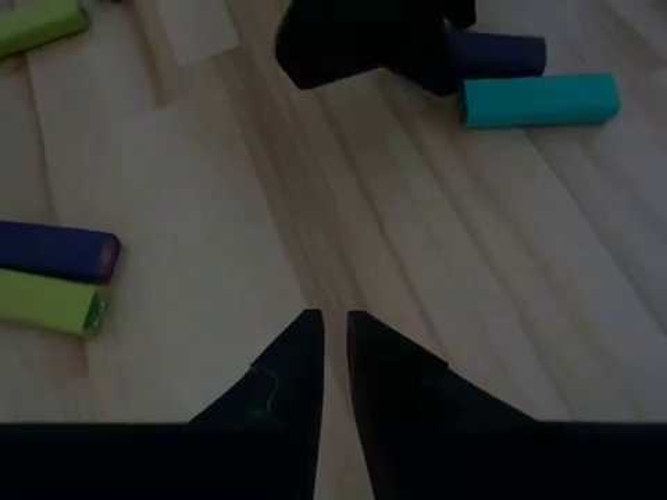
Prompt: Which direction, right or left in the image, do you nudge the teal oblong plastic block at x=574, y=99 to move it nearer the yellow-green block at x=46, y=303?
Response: Left.

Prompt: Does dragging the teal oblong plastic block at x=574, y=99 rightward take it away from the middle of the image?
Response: Yes.

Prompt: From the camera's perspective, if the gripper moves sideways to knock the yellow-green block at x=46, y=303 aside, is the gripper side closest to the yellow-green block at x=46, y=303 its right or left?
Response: Left.

